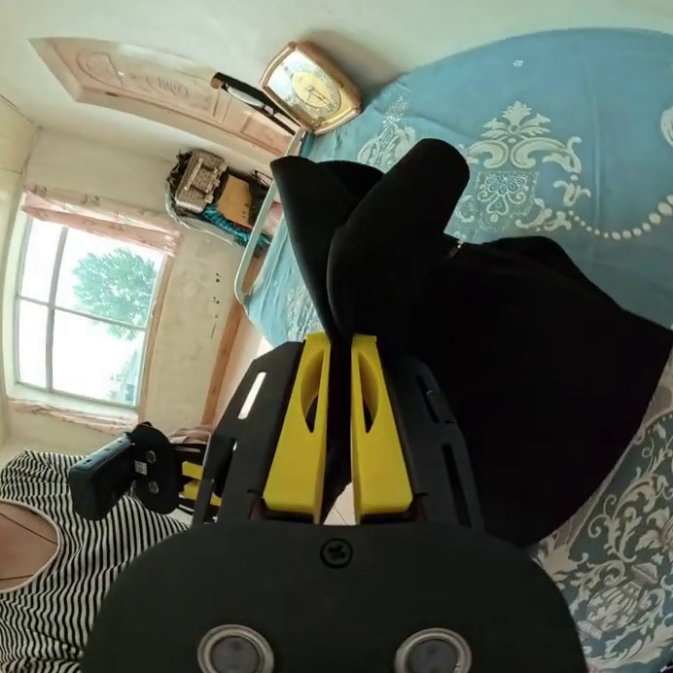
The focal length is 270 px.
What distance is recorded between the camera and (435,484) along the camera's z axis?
0.198 feet

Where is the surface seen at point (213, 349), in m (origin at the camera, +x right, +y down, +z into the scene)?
(-1.584, 0.163, 3.286)

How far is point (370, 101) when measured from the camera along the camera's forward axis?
2.327 feet

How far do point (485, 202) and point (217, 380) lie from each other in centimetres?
367.9

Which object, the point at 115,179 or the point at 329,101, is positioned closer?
the point at 329,101

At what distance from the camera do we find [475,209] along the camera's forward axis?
37.4 cm

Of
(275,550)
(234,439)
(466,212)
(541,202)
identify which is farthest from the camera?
(466,212)

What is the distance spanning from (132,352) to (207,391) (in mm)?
1148

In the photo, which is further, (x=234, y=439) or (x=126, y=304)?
(x=126, y=304)

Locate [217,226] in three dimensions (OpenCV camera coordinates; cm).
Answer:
(-112.8, -104.6, 231.5)

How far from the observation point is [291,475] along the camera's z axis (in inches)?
2.50

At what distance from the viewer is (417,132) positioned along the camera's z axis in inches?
20.15

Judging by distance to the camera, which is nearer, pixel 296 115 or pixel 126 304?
pixel 296 115

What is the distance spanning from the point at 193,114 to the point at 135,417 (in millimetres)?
3615

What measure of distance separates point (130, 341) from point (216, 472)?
3.864 metres

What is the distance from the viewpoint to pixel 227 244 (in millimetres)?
2890

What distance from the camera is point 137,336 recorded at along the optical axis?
2930 millimetres

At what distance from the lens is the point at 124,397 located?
3.078 m

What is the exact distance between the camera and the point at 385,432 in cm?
7.5

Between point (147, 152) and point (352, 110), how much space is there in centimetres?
260.1

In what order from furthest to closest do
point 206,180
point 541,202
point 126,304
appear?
point 126,304
point 206,180
point 541,202

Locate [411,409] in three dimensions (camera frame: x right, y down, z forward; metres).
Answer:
(0.023, 0.023, 0.081)

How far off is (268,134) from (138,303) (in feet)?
8.209
